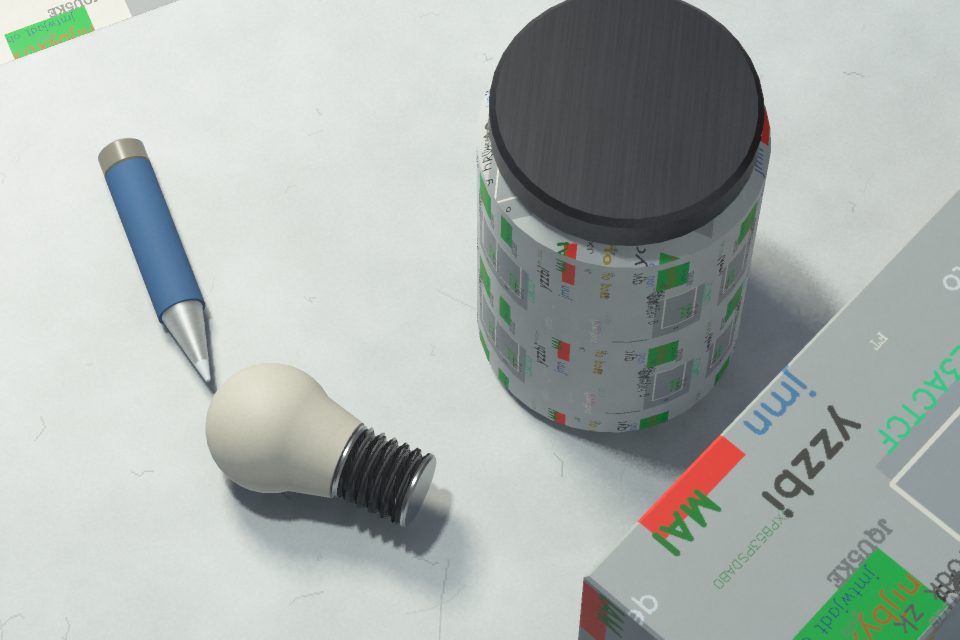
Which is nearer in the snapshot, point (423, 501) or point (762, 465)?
point (762, 465)

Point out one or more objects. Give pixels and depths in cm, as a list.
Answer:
- marker (156, 246): 99.1 cm
- jar (617, 209): 85.2 cm

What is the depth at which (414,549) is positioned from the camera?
0.961 m

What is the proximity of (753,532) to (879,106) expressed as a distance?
0.432m

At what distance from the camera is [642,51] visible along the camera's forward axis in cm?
87.5

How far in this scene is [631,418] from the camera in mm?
964

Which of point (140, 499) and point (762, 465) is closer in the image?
point (762, 465)

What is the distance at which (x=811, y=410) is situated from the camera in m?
0.639

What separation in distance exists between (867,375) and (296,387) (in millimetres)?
333

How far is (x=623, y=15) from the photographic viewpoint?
0.881 metres

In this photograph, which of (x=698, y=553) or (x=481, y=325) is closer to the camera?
(x=698, y=553)

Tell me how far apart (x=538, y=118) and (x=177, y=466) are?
0.191m

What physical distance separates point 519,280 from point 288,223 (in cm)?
13.7

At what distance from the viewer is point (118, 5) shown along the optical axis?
1051 millimetres

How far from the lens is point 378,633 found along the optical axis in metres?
0.948

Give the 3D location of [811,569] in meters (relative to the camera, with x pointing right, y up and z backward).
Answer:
(0.069, -0.052, -0.623)

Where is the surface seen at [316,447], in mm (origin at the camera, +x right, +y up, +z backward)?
(-52, -40, -938)

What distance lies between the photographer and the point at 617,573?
622 millimetres
